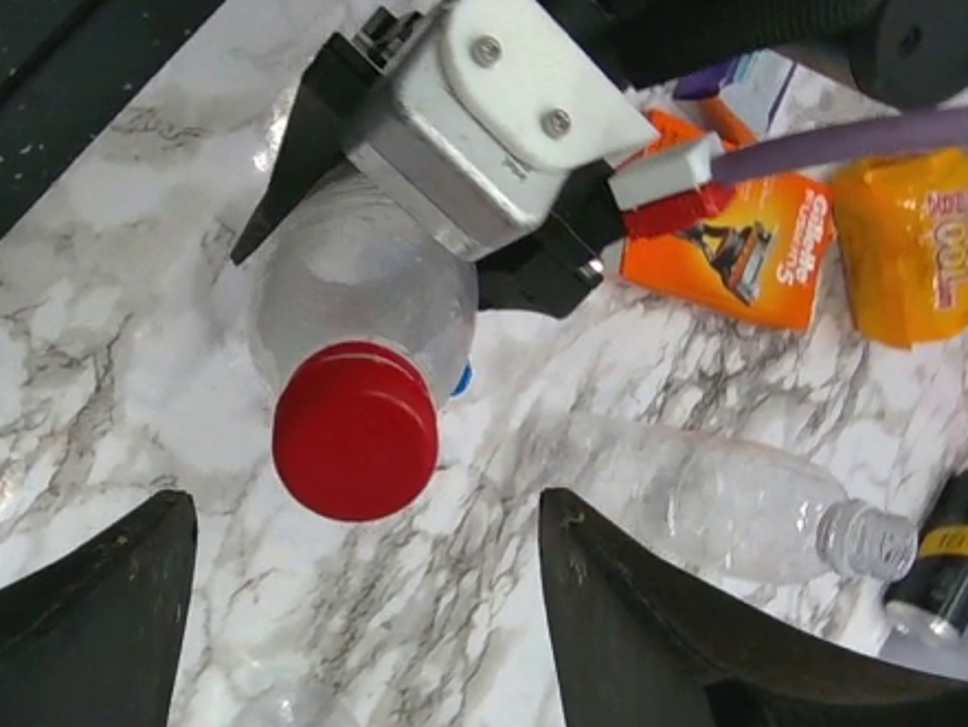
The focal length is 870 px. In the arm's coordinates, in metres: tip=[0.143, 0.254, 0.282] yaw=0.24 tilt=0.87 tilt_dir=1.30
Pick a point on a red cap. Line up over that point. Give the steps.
Red cap: pixel (356, 414)
Spot straight below the gripper: (320, 490)
Gap right in the image ~ 0.005 m
Gap up in the image ~ 0.015 m
Image right, in the arm's axes = (cos(yaw), sin(yaw)) = (cos(0.24), sin(0.24)) = (0.971, 0.238)
Image up, in the arm's axes = (-sin(yaw), cos(yaw)) = (-0.238, 0.971)
Move = gap right * image right + gap up * image up = 0.005 * (0.971, 0.238) + 0.015 * (-0.238, 0.971) = (0.001, 0.016) m
Target = tip + move = (0.143, 0.254) + (0.001, 0.016) = (0.144, 0.270) m
Length of the move = sqrt(0.001**2 + 0.016**2) = 0.016 m
Lined up before the move (within 0.02 m)? 0.016 < 0.02, so yes
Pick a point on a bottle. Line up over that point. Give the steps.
Bottle: pixel (361, 306)
Spot straight below the gripper: (320, 490)
Gap right in the image ~ 0.026 m
Gap up in the image ~ 0.034 m
Image right, in the arm's axes = (cos(yaw), sin(yaw)) = (cos(0.24), sin(0.24)) = (0.971, 0.238)
Image up, in the arm's axes = (-sin(yaw), cos(yaw)) = (-0.238, 0.971)
Move = gap right * image right + gap up * image up = 0.026 * (0.971, 0.238) + 0.034 * (-0.238, 0.971) = (0.017, 0.039) m
Target = tip + move = (0.143, 0.254) + (0.017, 0.039) = (0.160, 0.293) m
Length of the move = sqrt(0.017**2 + 0.039**2) = 0.043 m
Lined up before the move (within 0.02 m)? 0.043 >= 0.02, so no
